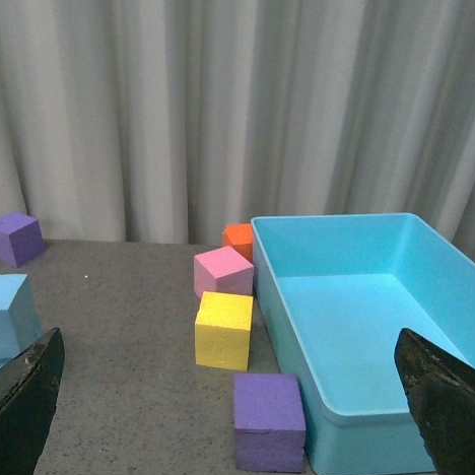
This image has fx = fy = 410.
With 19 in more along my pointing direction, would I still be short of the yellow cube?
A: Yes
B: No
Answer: B: No
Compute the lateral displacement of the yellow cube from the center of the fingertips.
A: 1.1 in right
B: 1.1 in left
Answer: A: 1.1 in right
